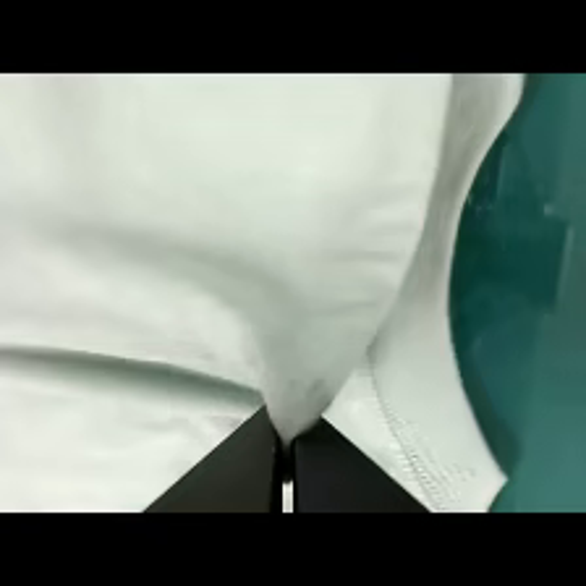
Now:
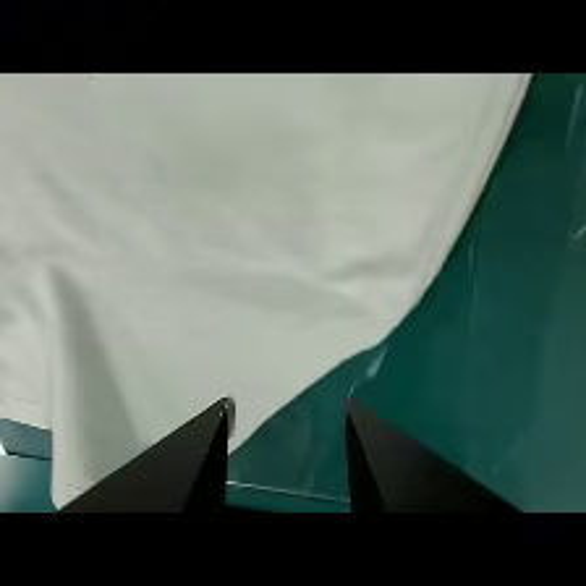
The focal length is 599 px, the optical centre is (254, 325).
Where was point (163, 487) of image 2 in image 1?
on the gripper
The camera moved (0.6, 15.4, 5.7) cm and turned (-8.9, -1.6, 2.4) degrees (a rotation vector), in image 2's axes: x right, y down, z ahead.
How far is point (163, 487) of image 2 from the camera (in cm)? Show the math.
In image 1: it moves with the camera, so can't triangulate
Depth ~ 11.3 cm
